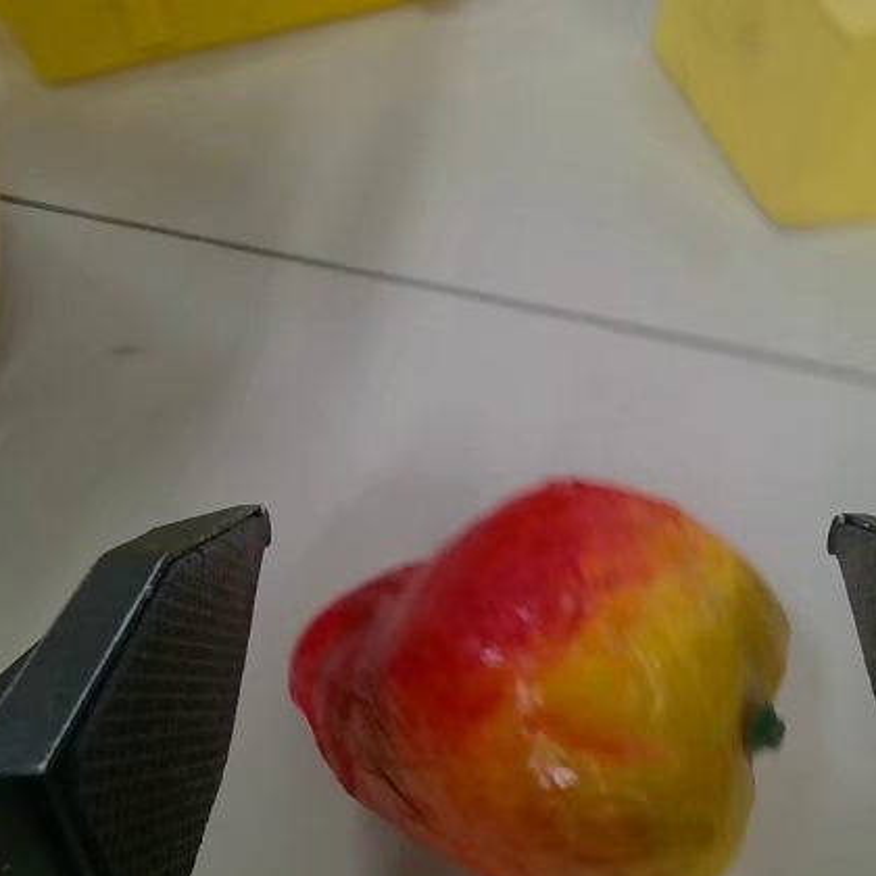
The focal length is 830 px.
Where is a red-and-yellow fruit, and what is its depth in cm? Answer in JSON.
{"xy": [543, 699], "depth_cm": 8.9}
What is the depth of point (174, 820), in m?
0.07
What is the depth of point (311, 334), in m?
0.19
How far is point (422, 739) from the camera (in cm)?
9.5
